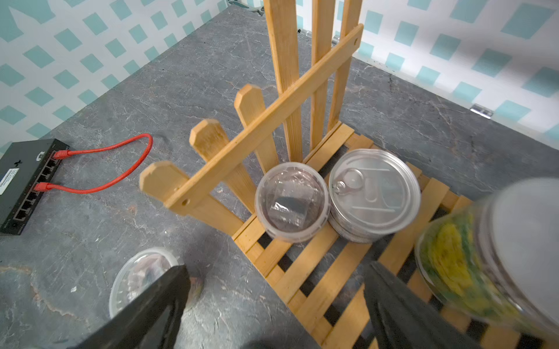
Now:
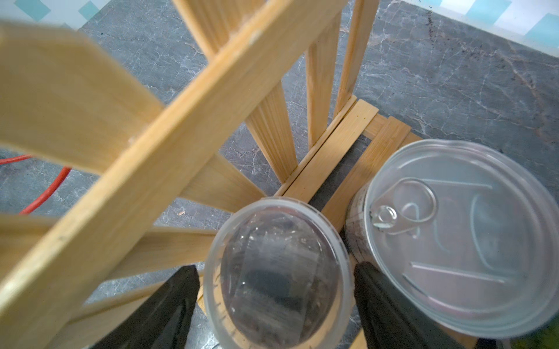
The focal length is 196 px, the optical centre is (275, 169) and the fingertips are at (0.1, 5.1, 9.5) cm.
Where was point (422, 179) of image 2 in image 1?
[357, 168]
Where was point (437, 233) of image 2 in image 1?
[364, 193]
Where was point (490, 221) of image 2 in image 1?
[388, 186]
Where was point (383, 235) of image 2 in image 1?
[338, 195]
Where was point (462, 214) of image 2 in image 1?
[376, 184]
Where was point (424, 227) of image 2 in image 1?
[358, 191]
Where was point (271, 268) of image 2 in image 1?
[289, 196]
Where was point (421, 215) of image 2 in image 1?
[357, 185]
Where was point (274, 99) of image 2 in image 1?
[296, 114]
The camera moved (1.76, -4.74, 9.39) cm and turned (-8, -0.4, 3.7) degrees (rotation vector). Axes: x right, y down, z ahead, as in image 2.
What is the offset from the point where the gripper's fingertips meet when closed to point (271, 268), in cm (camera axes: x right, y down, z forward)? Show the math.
Match in image 1: (289, 196)
Lens distortion: small
Corrected for the turn = (289, 196) rotated by (8, 0.4, -3.7) degrees = (291, 167)
Shift in y = 167 - 268 = -101 px
Pixels from centre = 167 - 169 = -2 px
Depth = (focal length * move down - pixels from centre * move ahead) / shift = (196 * (-4.74) - (-2) * 9.39) / (-101) = (-929.04 - (-18.78)) / (-101) = -910.26 / (-101) = 9.0 cm
Right of the camera: about -0.2 cm
Down from the camera: about 4.3 cm
Offset = (right, down, depth) - fingertips = (-0.2, 4.3, 9.0) - (0.1, 5.1, 9.5) = (-0.3, -0.8, -0.5) cm
Between the fingers? yes
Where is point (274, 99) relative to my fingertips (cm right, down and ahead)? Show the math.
Match in image 1: (296, 114)
Lens distortion: small
Corrected for the turn = (296, 114) rotated by (8, 0.4, -3.7) degrees = (294, 82)
Shift in x = 294 - 274 = 20 px
Pixels from centre = 294 - 275 = 19 px
Depth = (focal length * move right - pixels from centre * move ahead) / shift = (196 * 1.76 - 19 * 9.39) / 20 = (344.96 - 178.41) / 20 = 166.55 / 20 = 8.3 cm
Right of the camera: about 0.0 cm
Down from the camera: about -2.8 cm
Offset = (right, down, depth) - fingertips = (0.0, -2.8, 8.3) - (0.1, 5.1, 9.5) = (-0.1, -7.9, -1.2) cm
Between the fingers? no
